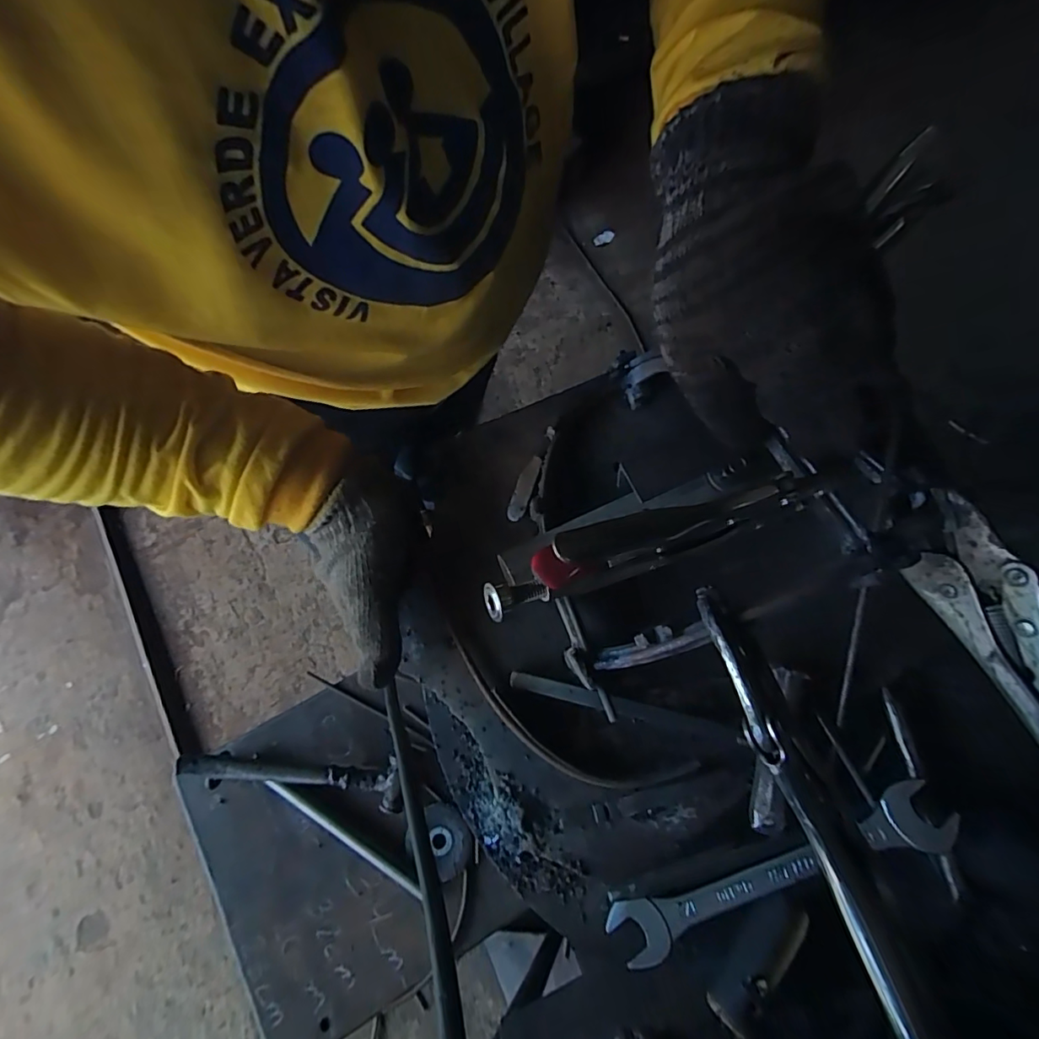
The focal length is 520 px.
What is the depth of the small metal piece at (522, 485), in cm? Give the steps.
Edges: (537, 456), (513, 522)
Physical size parallel to the image plane ≈ 4.9 cm
Size in pixels = √((537 - 513)² + (522 - 456)²) = 70 px
Depth = focal length × physical size / size in pixels = 520 × 4.9 / 70 = 36.4 cm
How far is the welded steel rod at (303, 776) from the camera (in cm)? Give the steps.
Edges: (176, 773), (399, 782)
Physical size parallel to the image plane ≈ 24.6 cm
Size in pixels = √((399 - 176)² + (782 - 773)²) = 223 px
Depth = focal length × physical size / size in pixels = 520 × 24.6 / 223 = 57.4 cm
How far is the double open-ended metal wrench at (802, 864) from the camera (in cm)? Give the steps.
Edges: (643, 937), (958, 813)
Physical size parallel to the image plane ≈ 20.4 cm
Size in pixels = √((958 - 643)² + (937 - 813)²) = 339 px
Depth = focal length × physical size / size in pixels = 520 × 20.4 / 339 = 31.3 cm
